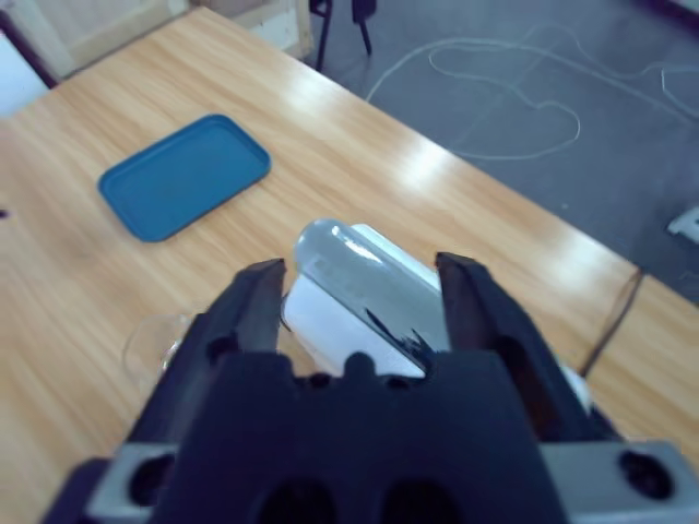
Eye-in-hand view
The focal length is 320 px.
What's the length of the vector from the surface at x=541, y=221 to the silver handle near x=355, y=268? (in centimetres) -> Around 42.7 centimetres.
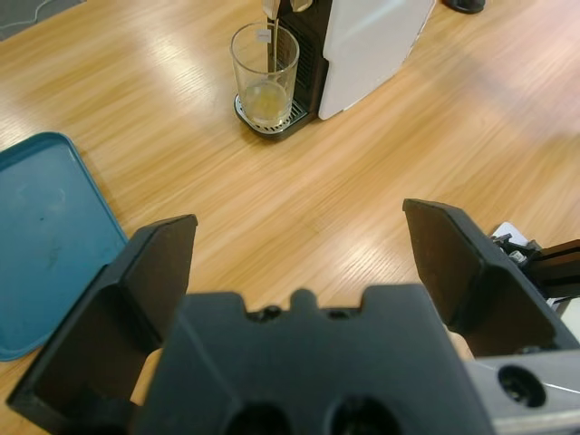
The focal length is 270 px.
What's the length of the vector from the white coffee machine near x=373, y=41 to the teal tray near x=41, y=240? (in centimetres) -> Around 44.5 centimetres.
